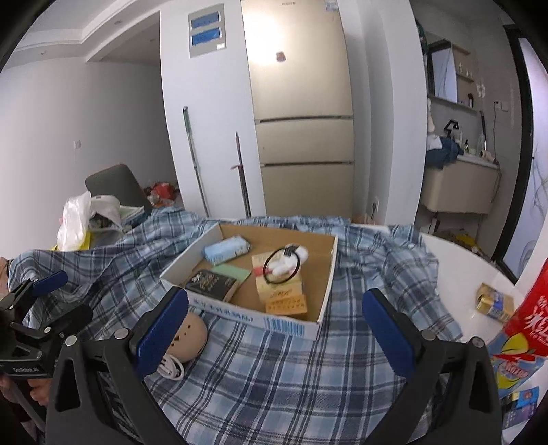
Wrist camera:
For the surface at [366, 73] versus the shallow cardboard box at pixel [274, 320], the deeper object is the surface at [366, 73].
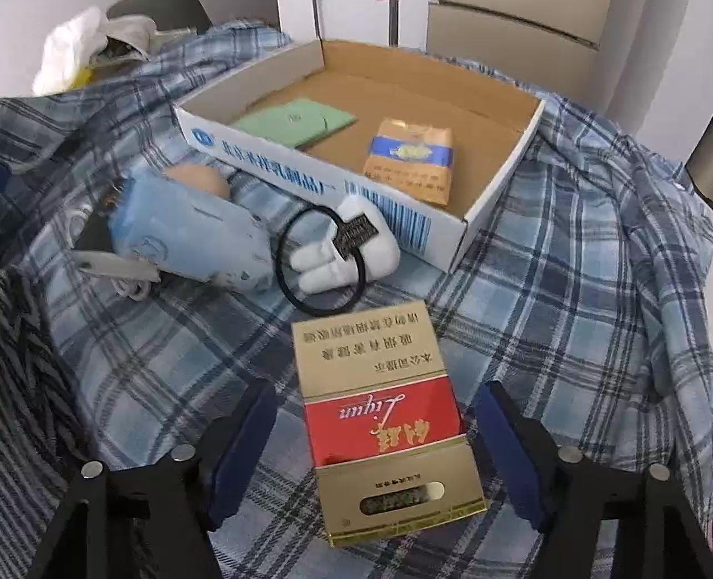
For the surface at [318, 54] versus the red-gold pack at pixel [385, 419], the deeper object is the surface at [318, 54].
